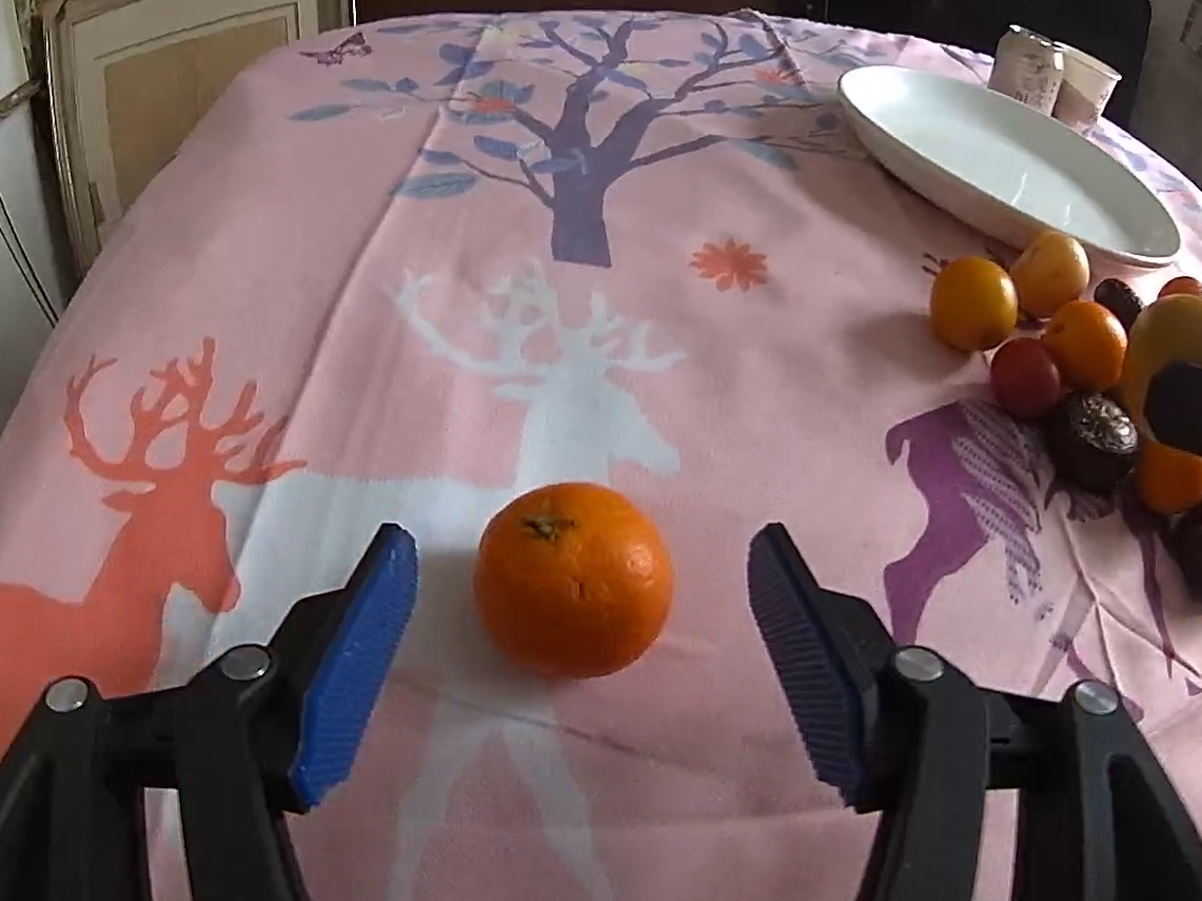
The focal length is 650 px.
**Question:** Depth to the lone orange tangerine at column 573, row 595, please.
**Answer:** About 4.8 inches

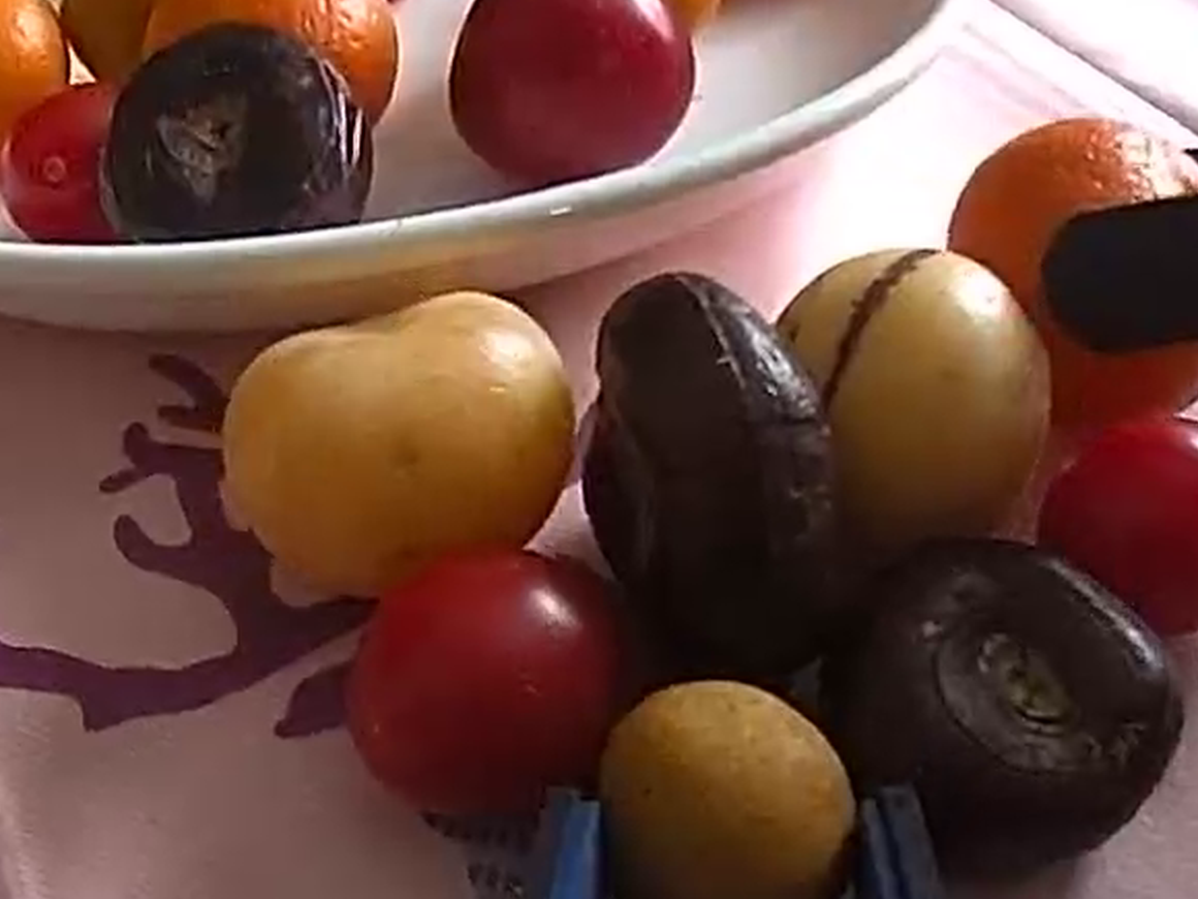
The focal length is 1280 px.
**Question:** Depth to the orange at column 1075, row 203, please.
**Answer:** About 6.5 inches

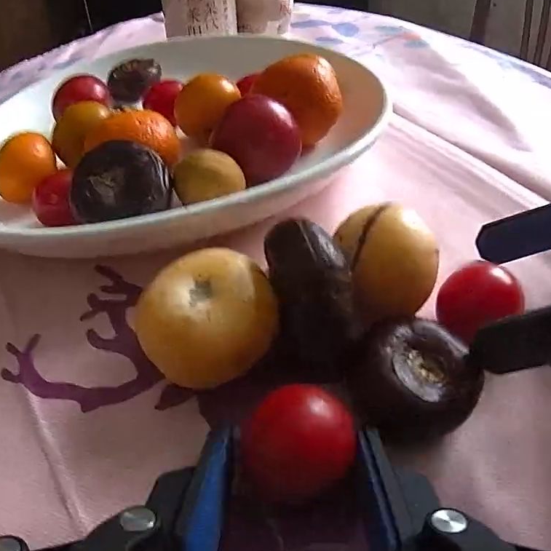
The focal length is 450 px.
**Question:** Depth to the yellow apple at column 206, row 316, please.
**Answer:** About 4.8 inches

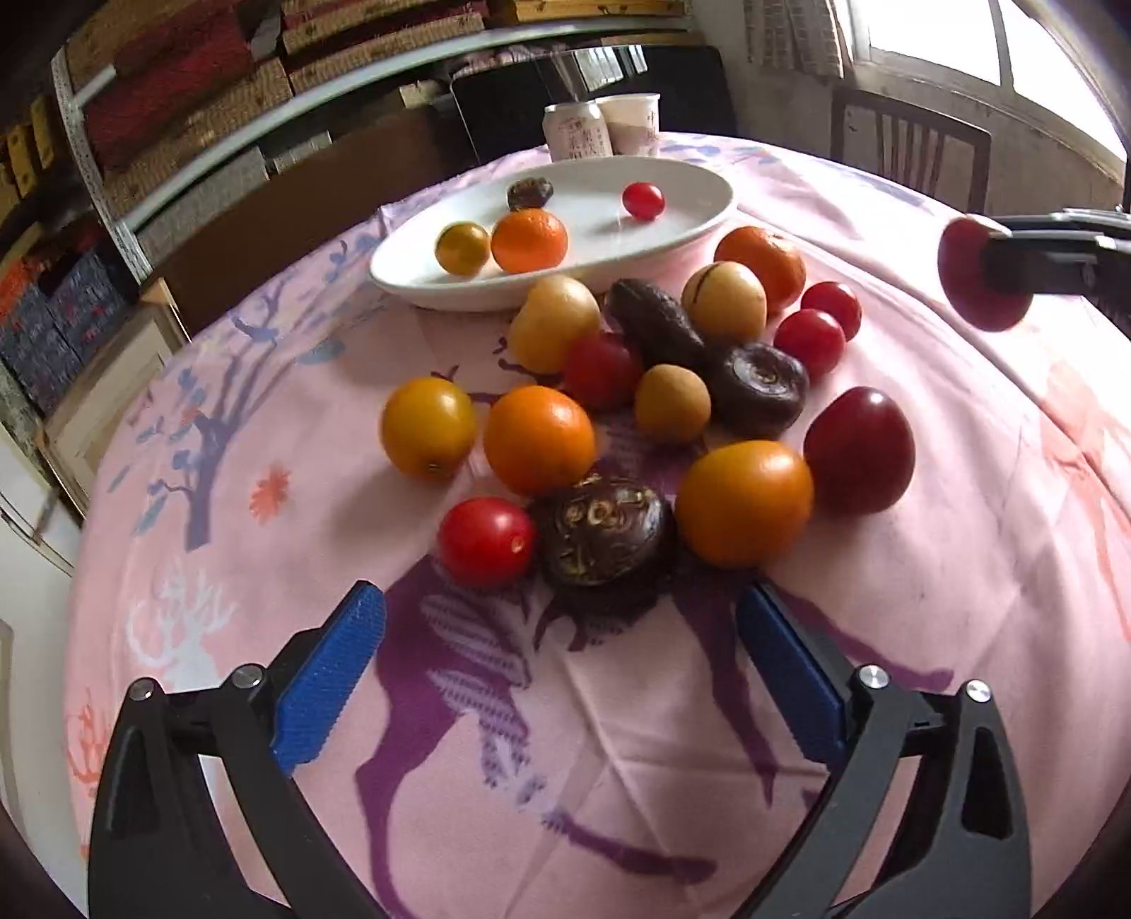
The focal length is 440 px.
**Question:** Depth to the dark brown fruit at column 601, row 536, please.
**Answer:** About 4.5 inches

